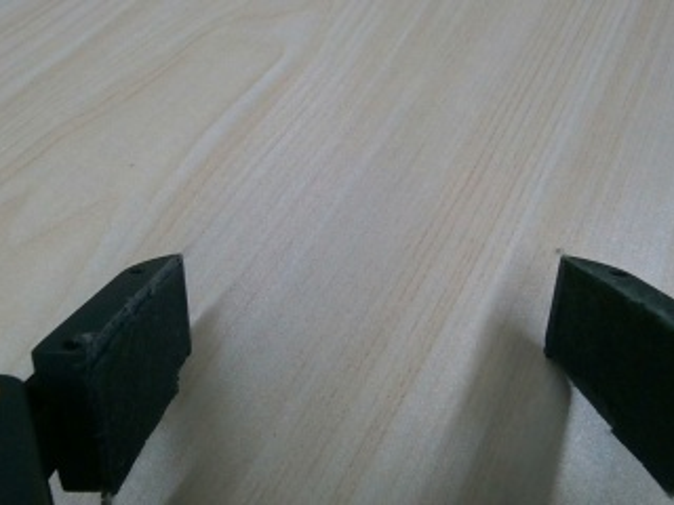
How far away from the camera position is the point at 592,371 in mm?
80

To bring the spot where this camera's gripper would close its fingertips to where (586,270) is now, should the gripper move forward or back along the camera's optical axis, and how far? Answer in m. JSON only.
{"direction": "back", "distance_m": 0.033}

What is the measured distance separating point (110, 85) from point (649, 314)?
0.493 ft

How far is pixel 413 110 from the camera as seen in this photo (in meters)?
0.137

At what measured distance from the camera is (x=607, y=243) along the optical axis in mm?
117

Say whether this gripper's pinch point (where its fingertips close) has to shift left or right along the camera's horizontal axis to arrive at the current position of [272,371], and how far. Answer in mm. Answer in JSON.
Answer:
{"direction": "left", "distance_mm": 22}

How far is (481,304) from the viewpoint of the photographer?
0.355ft

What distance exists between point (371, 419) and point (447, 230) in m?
0.051

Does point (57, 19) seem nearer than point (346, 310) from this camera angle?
No

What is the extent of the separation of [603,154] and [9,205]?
164 millimetres

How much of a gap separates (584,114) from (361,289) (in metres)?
0.090

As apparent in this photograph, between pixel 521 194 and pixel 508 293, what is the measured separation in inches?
1.19

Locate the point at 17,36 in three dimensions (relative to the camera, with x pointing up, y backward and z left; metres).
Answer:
(0.073, -0.151, 0.107)

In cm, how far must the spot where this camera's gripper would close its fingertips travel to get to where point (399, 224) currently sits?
1.8

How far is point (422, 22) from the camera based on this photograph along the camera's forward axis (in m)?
0.157

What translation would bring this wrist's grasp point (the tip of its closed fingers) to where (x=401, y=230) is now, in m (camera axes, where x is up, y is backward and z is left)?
(0.013, -0.004, -0.009)

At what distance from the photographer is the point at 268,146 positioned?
129mm

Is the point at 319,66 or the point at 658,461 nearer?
the point at 658,461

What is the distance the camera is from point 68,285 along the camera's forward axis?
108 mm

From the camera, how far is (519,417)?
9.6 centimetres

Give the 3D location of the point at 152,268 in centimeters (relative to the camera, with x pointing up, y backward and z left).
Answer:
(-0.3, -8.1, 3.3)

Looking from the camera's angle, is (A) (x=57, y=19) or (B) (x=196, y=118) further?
(A) (x=57, y=19)

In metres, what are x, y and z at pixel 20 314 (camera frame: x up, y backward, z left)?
(-0.014, -0.104, 0.074)

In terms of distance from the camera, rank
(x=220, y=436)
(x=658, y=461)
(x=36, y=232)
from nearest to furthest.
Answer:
1. (x=658, y=461)
2. (x=220, y=436)
3. (x=36, y=232)

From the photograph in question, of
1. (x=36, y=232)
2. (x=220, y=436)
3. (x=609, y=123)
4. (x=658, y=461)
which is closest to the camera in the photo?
(x=658, y=461)

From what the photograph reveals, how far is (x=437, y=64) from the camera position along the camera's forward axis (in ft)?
0.482

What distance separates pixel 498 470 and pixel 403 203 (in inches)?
2.59
